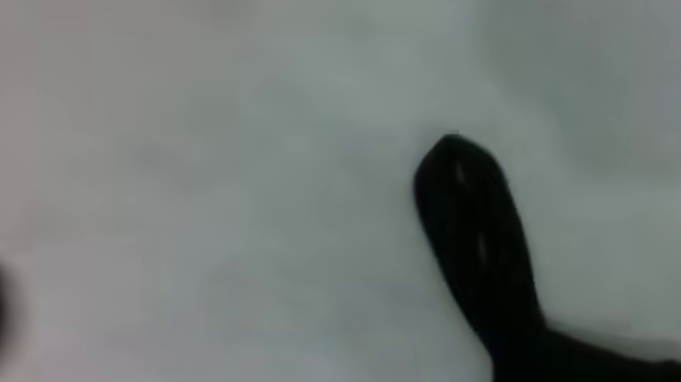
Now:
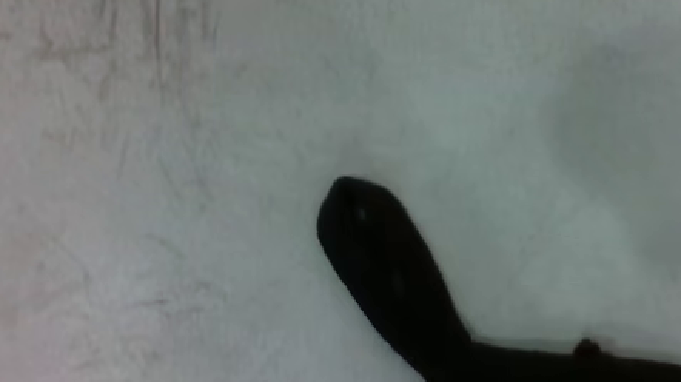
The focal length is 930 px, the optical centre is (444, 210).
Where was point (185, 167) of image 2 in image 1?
[331, 12]
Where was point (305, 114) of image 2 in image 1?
out of view
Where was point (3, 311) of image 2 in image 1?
[175, 173]
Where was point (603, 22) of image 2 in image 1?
out of view
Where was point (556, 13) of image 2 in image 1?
out of view
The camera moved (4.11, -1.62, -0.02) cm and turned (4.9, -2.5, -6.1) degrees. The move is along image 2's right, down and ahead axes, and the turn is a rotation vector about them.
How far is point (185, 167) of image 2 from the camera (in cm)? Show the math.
In image 1: (331, 12)
Lens distortion: small
With the camera's turn undone = (331, 12) rotated by (-4.9, 2.5, 6.1) degrees = (390, 86)
Shift in x = 390 - 185 = 205 px
Pixels from centre = 390 - 444 = -54 px
Depth = (focal length * move right - pixels from centre * move ahead) / shift = (930 * 4.11 - (-54) * (-0.02)) / 205 = (3822.3 - 1.08) / 205 = 3821.22 / 205 = 18.6 cm
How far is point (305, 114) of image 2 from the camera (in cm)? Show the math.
In image 1: out of view, so can't triangulate
Depth by eye ~ 19.1 cm
